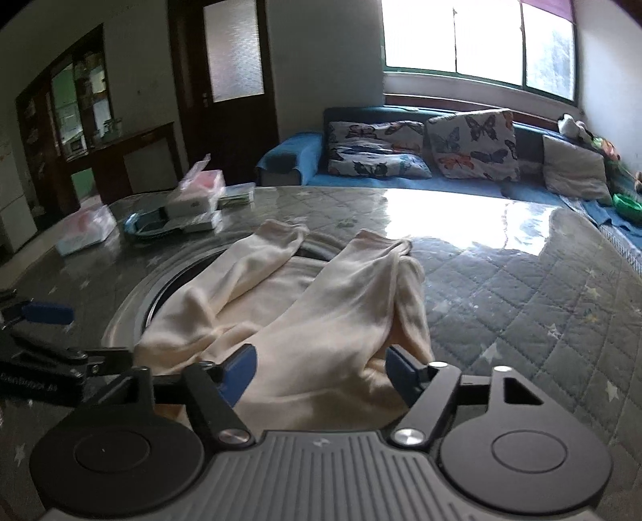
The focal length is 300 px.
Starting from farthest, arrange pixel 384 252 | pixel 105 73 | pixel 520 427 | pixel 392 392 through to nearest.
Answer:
pixel 105 73 > pixel 384 252 > pixel 392 392 > pixel 520 427

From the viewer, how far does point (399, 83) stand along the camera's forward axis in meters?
2.102

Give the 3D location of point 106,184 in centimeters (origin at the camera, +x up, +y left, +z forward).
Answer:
(94.6, 216.8, 233.9)

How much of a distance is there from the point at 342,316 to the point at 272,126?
2.134m

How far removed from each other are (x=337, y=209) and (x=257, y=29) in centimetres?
216.5

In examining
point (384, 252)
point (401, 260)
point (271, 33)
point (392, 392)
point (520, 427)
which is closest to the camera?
point (520, 427)

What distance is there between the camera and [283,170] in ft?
4.354

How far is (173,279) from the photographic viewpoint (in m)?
0.360

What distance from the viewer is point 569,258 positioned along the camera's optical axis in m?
0.334

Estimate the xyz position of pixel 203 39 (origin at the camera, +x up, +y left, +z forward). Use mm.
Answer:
(2042, 1001, 1792)

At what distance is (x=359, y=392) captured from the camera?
19.5 cm

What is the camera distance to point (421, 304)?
25.3 cm

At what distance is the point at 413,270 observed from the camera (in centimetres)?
28.2

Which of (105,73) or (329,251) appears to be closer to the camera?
(329,251)

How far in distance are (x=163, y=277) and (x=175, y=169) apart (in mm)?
2397

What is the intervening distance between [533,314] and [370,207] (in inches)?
12.20

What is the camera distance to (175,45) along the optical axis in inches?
65.14

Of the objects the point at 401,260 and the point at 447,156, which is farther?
the point at 447,156

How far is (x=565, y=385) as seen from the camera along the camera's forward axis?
0.184 meters

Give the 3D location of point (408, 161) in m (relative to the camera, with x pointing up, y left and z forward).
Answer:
(0.668, -0.505, 1.573)

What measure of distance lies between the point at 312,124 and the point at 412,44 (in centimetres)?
132.5

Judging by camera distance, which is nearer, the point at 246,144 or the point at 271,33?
the point at 271,33

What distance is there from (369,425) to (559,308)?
0.856ft
